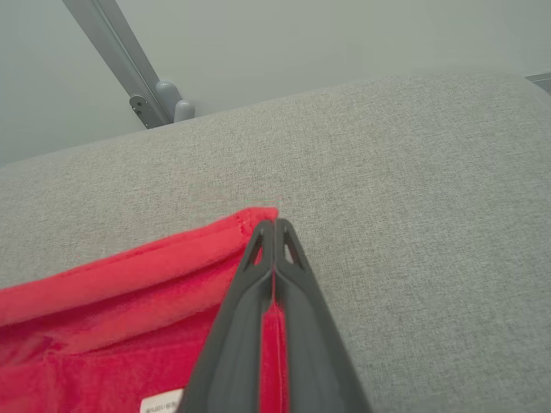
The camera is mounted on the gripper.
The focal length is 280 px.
- the spot at (117, 238) distance to camera: 217 mm.
- 3D dist the spot at (467, 78) to the spot at (131, 388): 381 mm.
- the spot at (85, 156) depth: 291 mm.
- closer to viewer the spot at (467, 78) vs the spot at (412, 277): The spot at (412, 277).
